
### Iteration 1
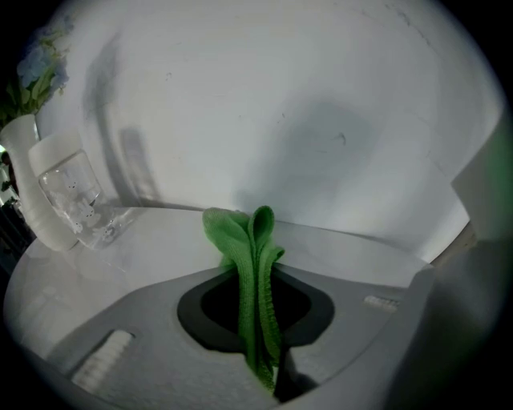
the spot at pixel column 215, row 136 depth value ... 11 cm

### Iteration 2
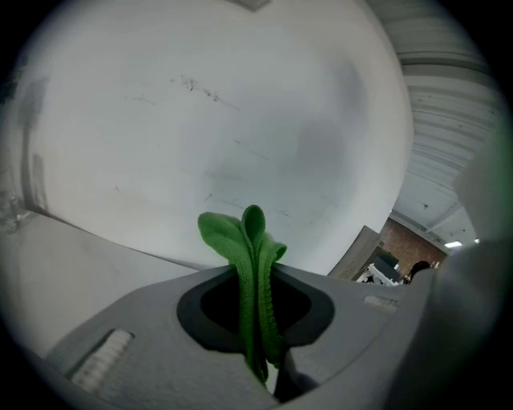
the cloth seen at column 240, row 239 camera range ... 10 cm

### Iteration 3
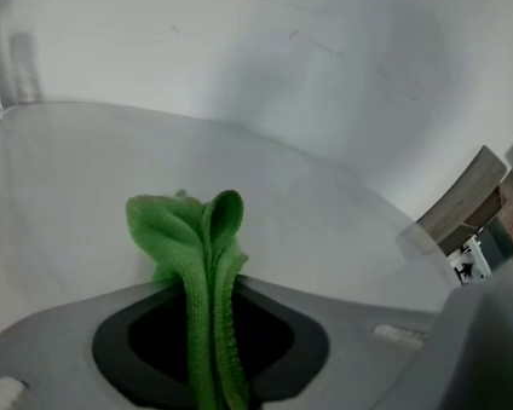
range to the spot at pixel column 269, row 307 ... 7 cm
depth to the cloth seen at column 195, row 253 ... 10 cm
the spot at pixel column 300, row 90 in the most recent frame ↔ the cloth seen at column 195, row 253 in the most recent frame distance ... 28 cm

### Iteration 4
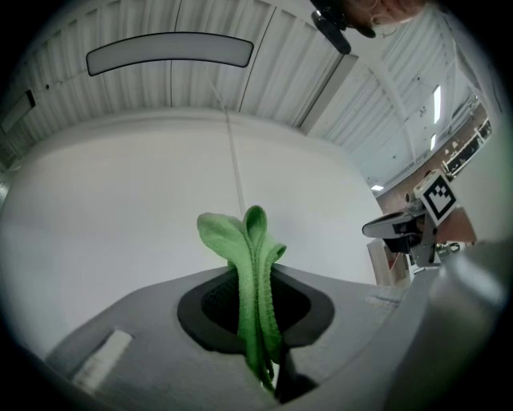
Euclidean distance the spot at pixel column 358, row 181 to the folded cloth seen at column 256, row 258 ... 195 cm
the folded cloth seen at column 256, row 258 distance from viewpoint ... 10 cm
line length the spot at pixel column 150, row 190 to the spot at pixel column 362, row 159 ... 368 cm
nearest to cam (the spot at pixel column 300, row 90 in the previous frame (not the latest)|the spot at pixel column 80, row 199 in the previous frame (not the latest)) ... the spot at pixel column 80, row 199 in the previous frame (not the latest)
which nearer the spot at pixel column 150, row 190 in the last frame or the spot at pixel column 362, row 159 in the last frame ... the spot at pixel column 150, row 190 in the last frame
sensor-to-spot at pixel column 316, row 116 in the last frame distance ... 120 cm
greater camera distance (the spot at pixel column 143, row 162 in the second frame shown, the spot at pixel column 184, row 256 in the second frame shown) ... the spot at pixel column 184, row 256 in the second frame shown
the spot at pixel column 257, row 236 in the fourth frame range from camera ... 11 cm
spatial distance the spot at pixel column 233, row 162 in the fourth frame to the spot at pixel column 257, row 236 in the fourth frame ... 70 cm
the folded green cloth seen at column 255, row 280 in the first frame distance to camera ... 9 cm
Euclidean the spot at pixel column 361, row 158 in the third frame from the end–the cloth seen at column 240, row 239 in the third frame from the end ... 48 cm
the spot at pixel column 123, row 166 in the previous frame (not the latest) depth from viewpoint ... 14 cm
